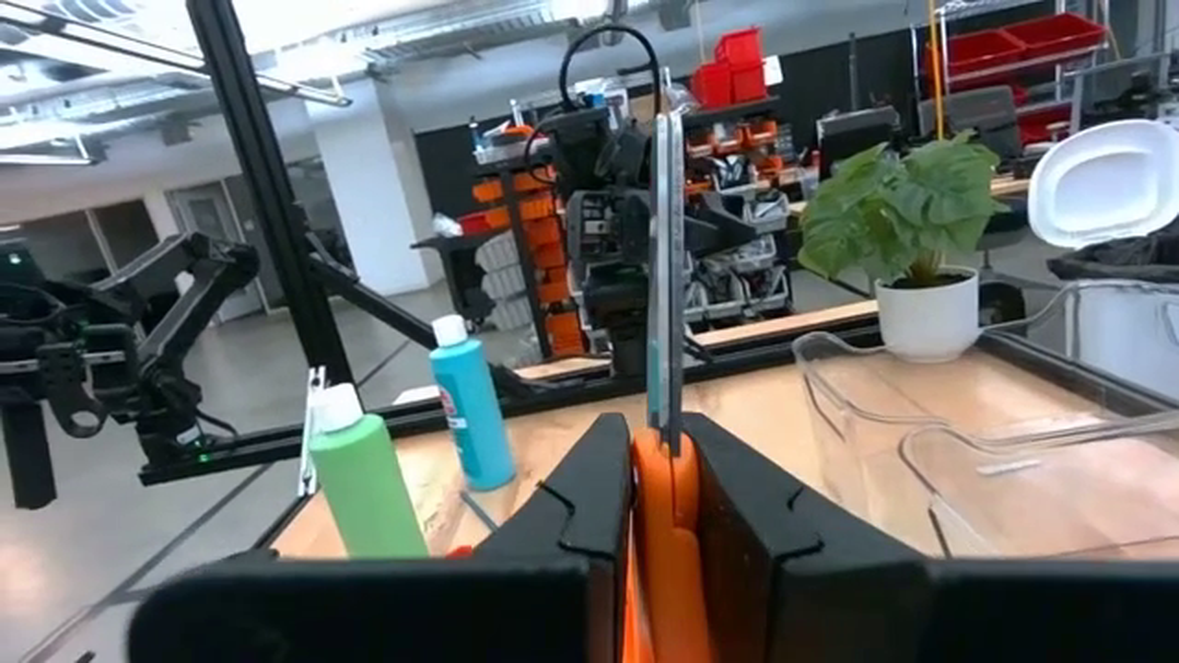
Is the blue paint bottle at x=455, y=360 narrow enough for the jaws at an opening of 3 inches? (yes/no)
=> Yes.
In camera-relative terms, what left/right, up/down and forward/back movement carries the white cap at x=338, y=404 to the position of the blue paint bottle at x=455, y=360?
=> Right 1.7 inches, up 0.9 inches, forward 5.7 inches.
So if the white cap at x=338, y=404 were to go to where the green bottle at x=354, y=453 is, what's that move in the camera's left/right, up/down and forward/back?
=> Right 0.5 inches, down 1.2 inches, back 0.2 inches.
